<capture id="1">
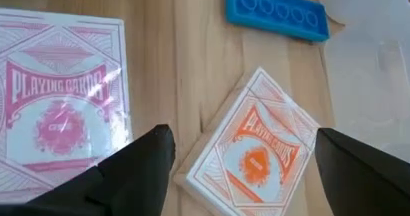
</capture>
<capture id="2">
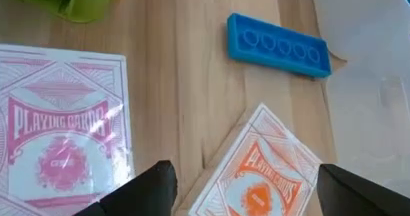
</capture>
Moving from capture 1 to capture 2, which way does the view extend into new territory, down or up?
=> up
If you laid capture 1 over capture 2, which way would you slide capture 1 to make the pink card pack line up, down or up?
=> down
